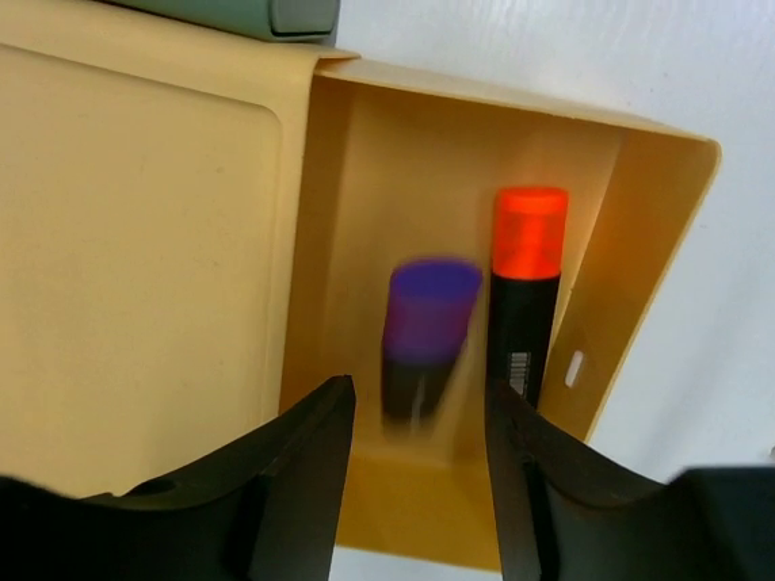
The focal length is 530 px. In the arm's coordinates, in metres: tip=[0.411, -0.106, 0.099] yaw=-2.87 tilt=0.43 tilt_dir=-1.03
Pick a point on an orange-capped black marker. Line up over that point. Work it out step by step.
Orange-capped black marker: at (531, 213)
Spot straight below the gripper: (442, 292)
Offset right in the picture ≈ 0.032 m
Offset up in the picture ≈ 0.035 m
Picture right, in the arm's axes = (cos(yaw), sin(yaw)) = (cos(-2.87), sin(-2.87)) = (-0.963, -0.268)
Picture up, in the arm's axes = (-sin(yaw), cos(yaw)) = (0.268, -0.963)
Move = offset right × picture right + offset up × picture up = 0.032 × (-0.963, -0.268) + 0.035 × (0.268, -0.963) = (-0.021, -0.042) m
Goal = tip + move = (0.411, -0.106) + (-0.021, -0.042) = (0.390, -0.148) m
Length of the move = √((-0.021)² + (-0.042)²) = 0.047 m
Already lined up (within 0.02 m)? 0.047 ≥ 0.02, so no
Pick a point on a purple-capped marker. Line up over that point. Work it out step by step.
Purple-capped marker: at (431, 290)
Spot straight below the gripper: (442, 292)
Offset right in the picture ≈ -0.005 m
Offset up in the picture ≈ 0.000 m
Picture right, in the arm's axes = (cos(yaw), sin(yaw)) = (cos(-2.87), sin(-2.87)) = (-0.963, -0.268)
Picture up, in the arm's axes = (-sin(yaw), cos(yaw)) = (0.268, -0.963)
Move = offset right × picture right + offset up × picture up = -0.005 × (-0.963, -0.268) + 0.000 × (0.268, -0.963) = (0.005, 0.001) m
Goal = tip + move = (0.411, -0.106) + (0.005, 0.001) = (0.416, -0.105) m
Length of the move = √(0.005² + 0.001²) = 0.005 m
Already lined up (within 0.02 m)? 0.005 < 0.02, so yes
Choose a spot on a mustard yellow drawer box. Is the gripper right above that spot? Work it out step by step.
Mustard yellow drawer box: at (218, 195)
Spot straight below the gripper: (442, 292)
Offset right in the picture ≈ -0.054 m
Offset up in the picture ≈ 0.051 m
Picture right, in the arm's axes = (cos(yaw), sin(yaw)) = (cos(-2.87), sin(-2.87)) = (-0.963, -0.268)
Picture up, in the arm's axes = (-sin(yaw), cos(yaw)) = (0.268, -0.963)
Move = offset right × picture right + offset up × picture up = -0.054 × (-0.963, -0.268) + 0.051 × (0.268, -0.963) = (0.066, -0.035) m
Goal = tip + move = (0.411, -0.106) + (0.066, -0.035) = (0.477, -0.141) m
Length of the move = √(0.066² + (-0.035)²) = 0.075 m
Lined up (within 0.02 m)? 0.075 ≥ 0.02, so no
